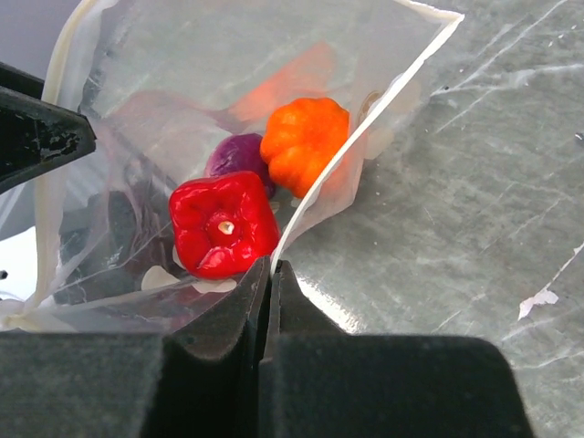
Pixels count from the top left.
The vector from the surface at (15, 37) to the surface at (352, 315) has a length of 47.3 cm.
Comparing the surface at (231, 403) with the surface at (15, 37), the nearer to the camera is the surface at (231, 403).
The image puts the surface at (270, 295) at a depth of 10.9 cm.
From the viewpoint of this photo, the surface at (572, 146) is 30.6 cm away.
